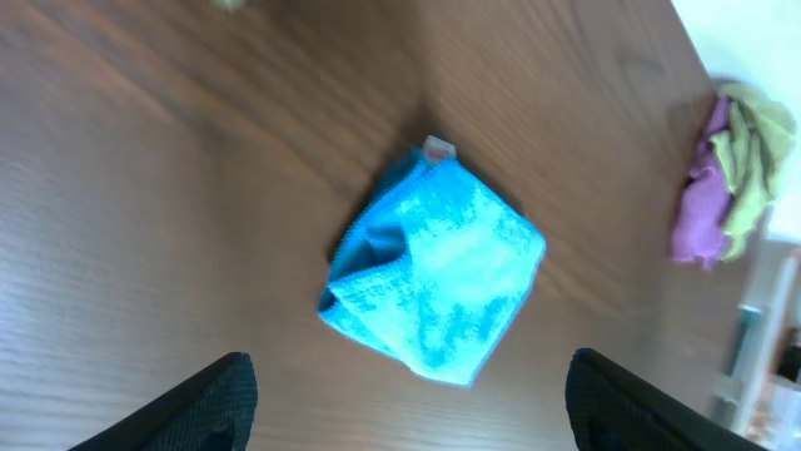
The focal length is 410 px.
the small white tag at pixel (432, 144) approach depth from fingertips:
19.2 centimeters
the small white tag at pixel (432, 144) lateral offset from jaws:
right by 1.9 centimeters
